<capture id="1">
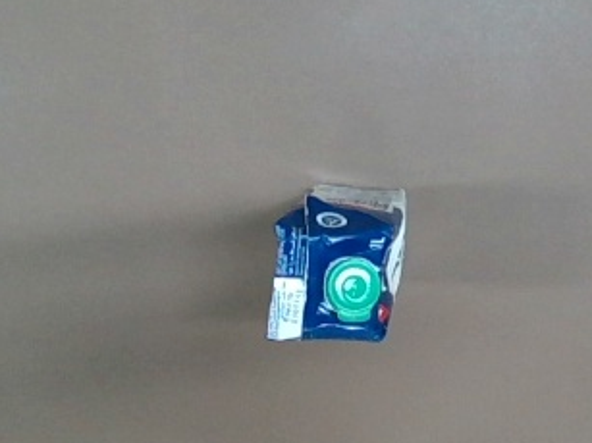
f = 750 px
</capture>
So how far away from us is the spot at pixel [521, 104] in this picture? 587 millimeters
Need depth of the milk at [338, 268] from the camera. 424 millimeters
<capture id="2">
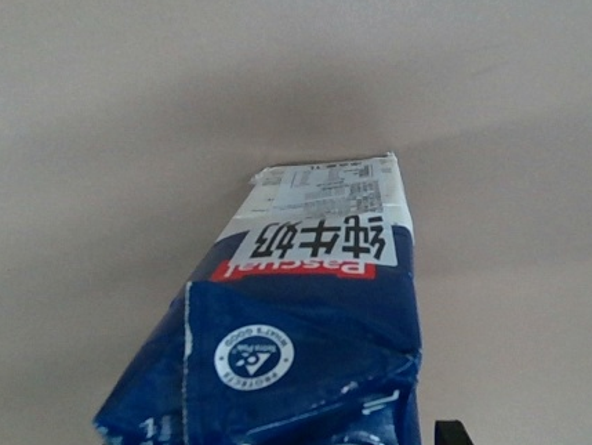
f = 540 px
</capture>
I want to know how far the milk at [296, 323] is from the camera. 129 millimeters
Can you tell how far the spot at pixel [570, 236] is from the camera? 294 millimeters
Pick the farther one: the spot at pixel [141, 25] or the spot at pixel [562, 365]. the spot at pixel [562, 365]
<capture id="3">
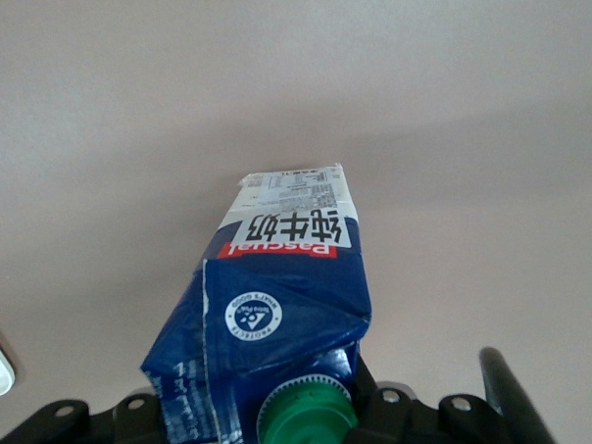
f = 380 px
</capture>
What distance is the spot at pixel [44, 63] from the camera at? 359 millimeters
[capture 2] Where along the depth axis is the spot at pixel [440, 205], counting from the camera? 293 millimeters
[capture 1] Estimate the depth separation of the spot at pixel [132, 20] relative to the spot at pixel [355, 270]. 190 millimeters
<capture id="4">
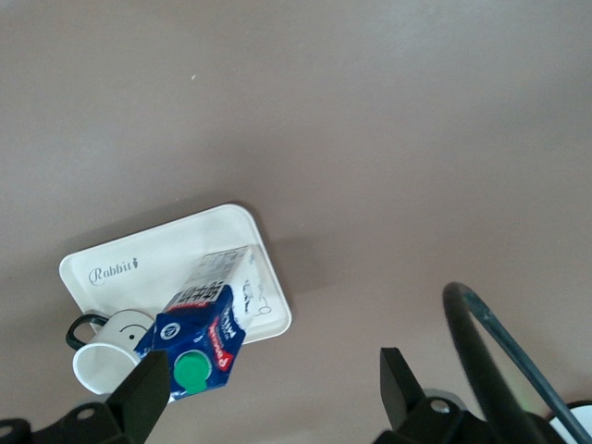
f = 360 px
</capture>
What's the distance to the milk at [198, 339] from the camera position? 333 millimeters
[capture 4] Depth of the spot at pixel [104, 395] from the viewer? 507 millimeters
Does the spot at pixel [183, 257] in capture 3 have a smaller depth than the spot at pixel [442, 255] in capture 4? yes
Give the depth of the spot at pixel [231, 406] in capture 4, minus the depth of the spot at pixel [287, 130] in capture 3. 253 millimeters
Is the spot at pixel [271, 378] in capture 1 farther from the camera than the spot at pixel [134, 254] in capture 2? yes
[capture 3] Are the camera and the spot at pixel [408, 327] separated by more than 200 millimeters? yes
